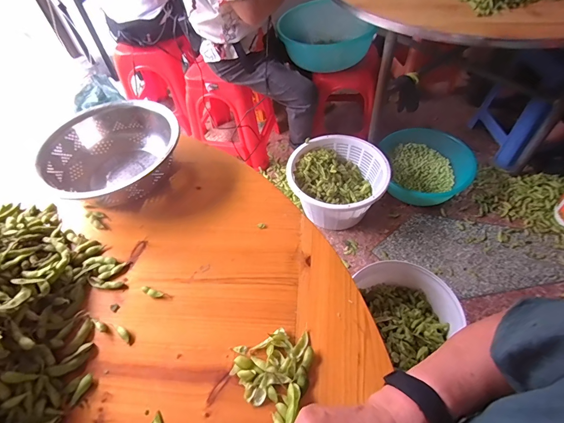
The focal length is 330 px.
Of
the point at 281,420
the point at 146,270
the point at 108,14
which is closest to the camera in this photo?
the point at 281,420

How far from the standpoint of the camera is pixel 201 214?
0.549 metres

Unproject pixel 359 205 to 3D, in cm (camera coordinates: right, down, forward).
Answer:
(28.9, -2.3, 122.1)

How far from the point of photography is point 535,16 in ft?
3.468

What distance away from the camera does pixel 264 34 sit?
124.8 centimetres

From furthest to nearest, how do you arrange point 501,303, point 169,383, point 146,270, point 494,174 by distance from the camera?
point 494,174 → point 501,303 → point 146,270 → point 169,383

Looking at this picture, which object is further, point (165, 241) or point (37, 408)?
point (165, 241)

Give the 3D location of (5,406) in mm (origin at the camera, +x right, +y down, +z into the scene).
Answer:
(-302, 213, 359)

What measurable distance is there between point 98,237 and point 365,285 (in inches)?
30.22

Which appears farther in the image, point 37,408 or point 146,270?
point 146,270

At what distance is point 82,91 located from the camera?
2.144 metres

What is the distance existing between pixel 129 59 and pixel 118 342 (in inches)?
59.25

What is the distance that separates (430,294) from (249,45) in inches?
42.18

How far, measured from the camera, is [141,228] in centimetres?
53.9

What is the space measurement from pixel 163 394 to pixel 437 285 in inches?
30.03

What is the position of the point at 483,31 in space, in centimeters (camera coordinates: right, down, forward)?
(67.3, -60.1, 109.5)

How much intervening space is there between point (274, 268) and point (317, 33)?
4.539 ft

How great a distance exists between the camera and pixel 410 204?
1.480 meters

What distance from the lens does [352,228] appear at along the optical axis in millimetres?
1446

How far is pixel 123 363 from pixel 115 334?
4.2cm

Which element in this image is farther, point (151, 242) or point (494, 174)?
point (494, 174)

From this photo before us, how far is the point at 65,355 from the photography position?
41.2 cm

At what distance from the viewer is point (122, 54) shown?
1.539m
